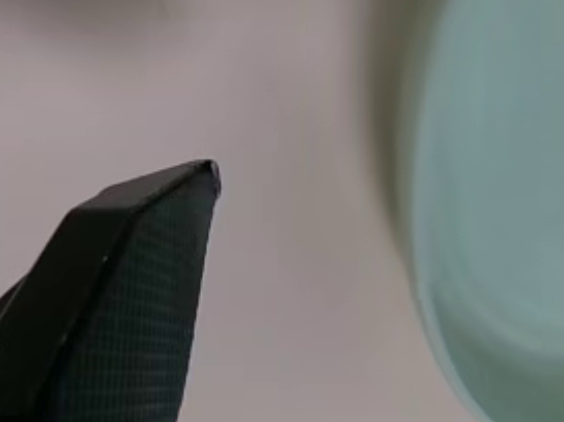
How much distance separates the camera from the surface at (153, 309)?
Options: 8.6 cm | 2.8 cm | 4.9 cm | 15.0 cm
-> 8.6 cm
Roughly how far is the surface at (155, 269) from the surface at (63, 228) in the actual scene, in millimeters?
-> 10 mm
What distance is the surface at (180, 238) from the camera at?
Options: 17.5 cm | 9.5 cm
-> 9.5 cm
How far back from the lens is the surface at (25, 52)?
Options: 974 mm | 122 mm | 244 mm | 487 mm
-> 122 mm
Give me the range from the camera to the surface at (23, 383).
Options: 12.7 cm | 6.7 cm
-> 6.7 cm
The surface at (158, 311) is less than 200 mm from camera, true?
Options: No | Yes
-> Yes
